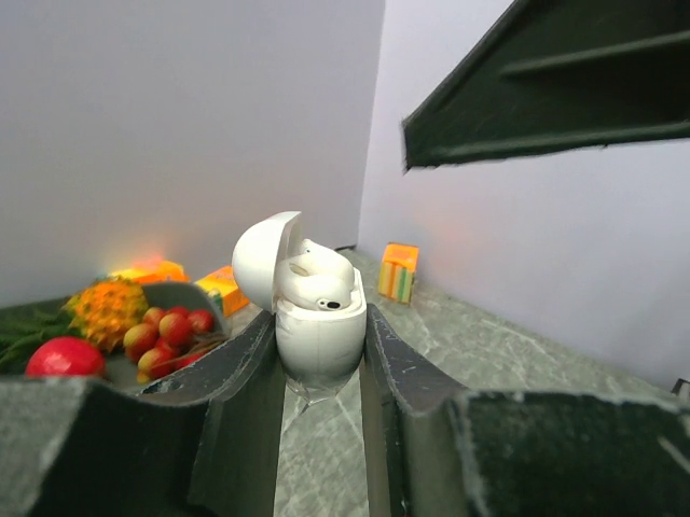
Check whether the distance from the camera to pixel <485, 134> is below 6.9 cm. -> nope
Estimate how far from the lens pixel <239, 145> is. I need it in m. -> 0.784 m
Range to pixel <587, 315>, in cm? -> 74.7 cm
